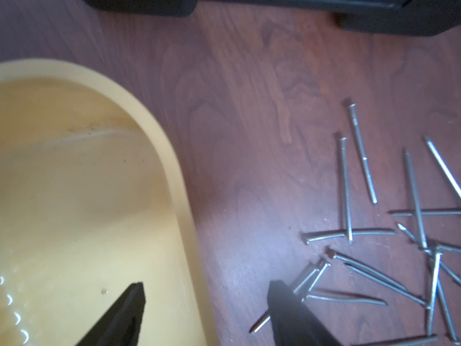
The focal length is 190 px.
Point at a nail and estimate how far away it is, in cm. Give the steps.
Position in the image: (351, 107)
Opposite edges: (351, 104), (373, 204)
Apparent size = √((373 - 351)² + (204 - 104)²) = 102 px
Real size ≈ 7.4 cm
Distance = focal length × real size / apparent size = 190 × 7.4 / 102 = 13.8 cm
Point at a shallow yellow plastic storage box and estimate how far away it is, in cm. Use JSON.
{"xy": [63, 213], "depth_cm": 14.0}
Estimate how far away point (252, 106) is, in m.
0.14
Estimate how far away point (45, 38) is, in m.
0.13
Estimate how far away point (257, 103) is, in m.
0.14
